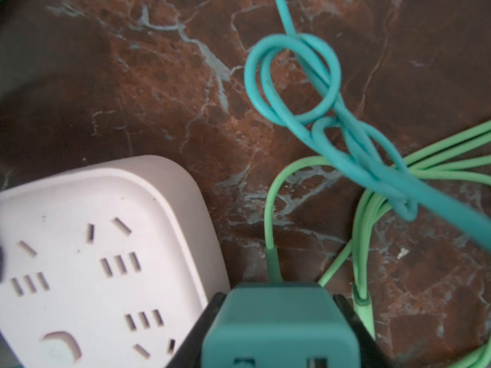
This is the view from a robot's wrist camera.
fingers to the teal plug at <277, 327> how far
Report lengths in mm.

about 36 mm

